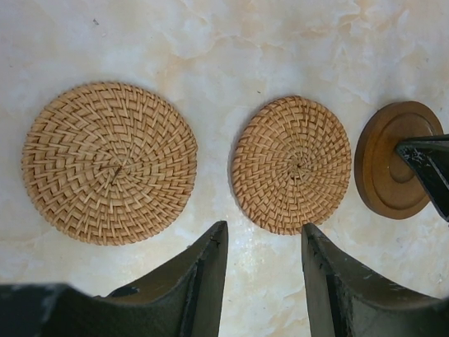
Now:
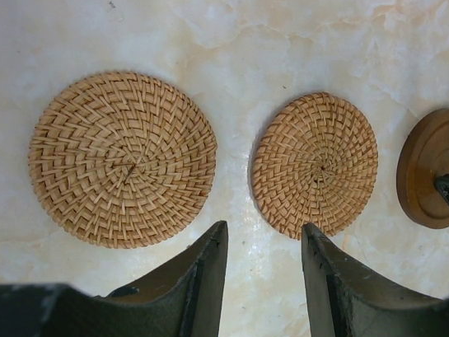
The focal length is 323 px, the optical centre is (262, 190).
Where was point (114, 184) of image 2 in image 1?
[102, 185]
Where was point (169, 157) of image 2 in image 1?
[152, 159]
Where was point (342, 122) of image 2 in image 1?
[315, 122]
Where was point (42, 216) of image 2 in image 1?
[35, 216]
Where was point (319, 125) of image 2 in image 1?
[293, 126]
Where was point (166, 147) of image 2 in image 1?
[150, 150]
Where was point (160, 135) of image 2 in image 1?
[143, 139]
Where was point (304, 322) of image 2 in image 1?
[289, 314]
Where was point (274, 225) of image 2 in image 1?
[255, 220]
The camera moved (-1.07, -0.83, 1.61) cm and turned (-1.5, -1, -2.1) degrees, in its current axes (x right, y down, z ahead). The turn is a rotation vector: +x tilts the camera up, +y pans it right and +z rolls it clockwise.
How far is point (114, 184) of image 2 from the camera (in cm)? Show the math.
Match in image 1: (102, 185)
Lens distortion: small
Corrected for the turn = (102, 185) rotated by (1.5, 1, 2.1) degrees = (109, 171)
Disparity in y = 171 − 184 = -13 px
Pixels from centre = 171 − 190 = -19 px
Depth = (focal length × move down − pixels from centre × move ahead) / disparity = (323 × (-0.83) − (-19) × 1.61) / (-13) = (-268.09 − (-30.59)) / (-13) = -237.5 / (-13) = 18.3 cm
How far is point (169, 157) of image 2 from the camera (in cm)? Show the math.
Match in image 1: (152, 159)
Lens distortion: small
Corrected for the turn = (152, 159) rotated by (1.5, 1, 2.1) degrees = (159, 147)
Disparity in x = 159 − 169 = -10 px
Pixels from centre = 159 − 262 = -103 px
Depth = (focal length × move right − pixels from centre × move ahead) / disparity = (323 × (-1.07) − (-103) × 1.61) / (-10) = (-345.61 − (-165.83)) / (-10) = -179.78 / (-10) = 18.0 cm
